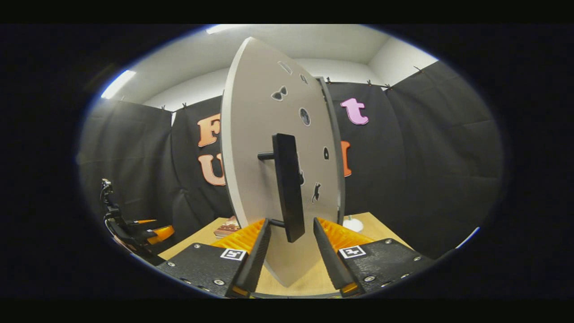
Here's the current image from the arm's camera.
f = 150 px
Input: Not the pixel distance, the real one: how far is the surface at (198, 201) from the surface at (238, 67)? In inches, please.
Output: They're about 41.8 inches apart.
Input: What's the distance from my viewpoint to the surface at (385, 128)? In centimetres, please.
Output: That's 94.9 centimetres.
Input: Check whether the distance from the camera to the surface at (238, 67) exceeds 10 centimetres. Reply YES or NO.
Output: YES
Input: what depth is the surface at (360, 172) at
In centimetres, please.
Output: The camera is 102.0 centimetres from the surface at (360, 172).
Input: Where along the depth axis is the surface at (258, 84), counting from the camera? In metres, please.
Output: Around 0.168 metres.
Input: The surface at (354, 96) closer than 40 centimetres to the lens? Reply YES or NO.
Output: NO
